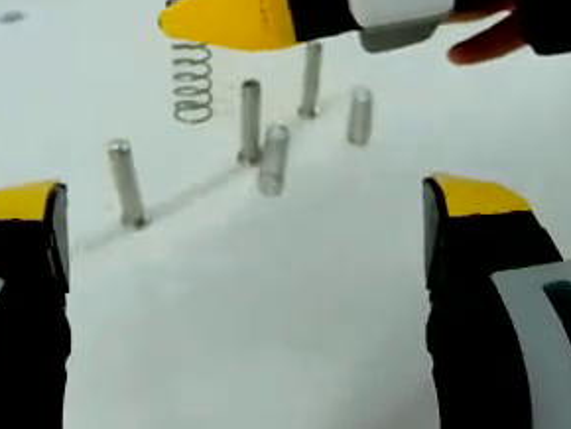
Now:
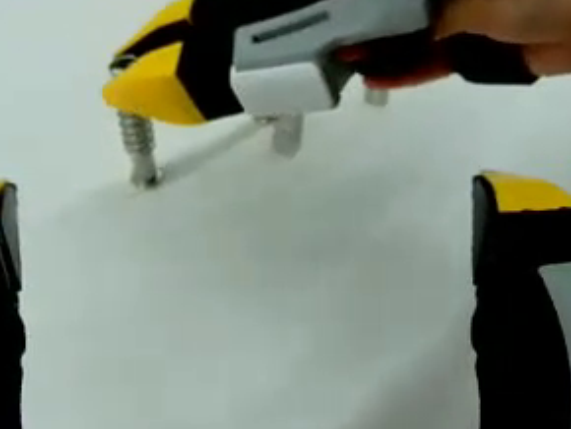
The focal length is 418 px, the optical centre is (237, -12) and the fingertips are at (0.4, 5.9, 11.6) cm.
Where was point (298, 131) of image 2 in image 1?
[282, 173]
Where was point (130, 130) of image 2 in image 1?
[119, 172]
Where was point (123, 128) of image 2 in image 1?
[112, 169]
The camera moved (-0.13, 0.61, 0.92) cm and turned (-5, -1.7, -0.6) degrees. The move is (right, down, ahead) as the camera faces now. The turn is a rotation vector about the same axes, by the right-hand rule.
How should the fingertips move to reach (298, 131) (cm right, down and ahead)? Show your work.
In image 1: (282, 173)
Lens distortion: too large to triangulate
Estimated depth ≈ 23.5 cm
Right of the camera ≈ 3.6 cm
Down from the camera ≈ 8.5 cm
Offset = (right, down, depth) − fingertips = (3.6, 8.5, 23.5) − (0.4, 5.9, 11.6) = (3.2, 2.6, 11.9) cm
Would the fingertips close on that exact spot? no
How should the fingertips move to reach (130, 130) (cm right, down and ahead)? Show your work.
In image 1: (119, 172)
Lens distortion: too large to triangulate
Estimated depth ≈ 18.1 cm
Right of the camera ≈ -4.9 cm
Down from the camera ≈ 6.6 cm
Offset = (right, down, depth) − fingertips = (-4.9, 6.6, 18.1) − (0.4, 5.9, 11.6) = (-5.3, 0.7, 6.5) cm
Would the fingertips close on that exact spot? no
